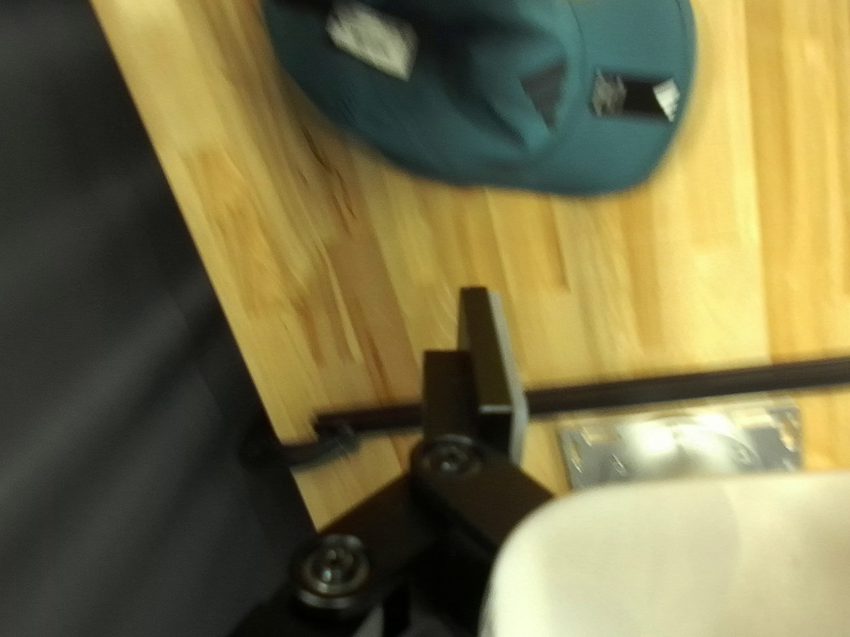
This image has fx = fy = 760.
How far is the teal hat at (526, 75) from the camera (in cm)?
47.8
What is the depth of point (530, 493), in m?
0.10
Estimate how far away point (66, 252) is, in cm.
59.9
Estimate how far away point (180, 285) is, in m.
0.75
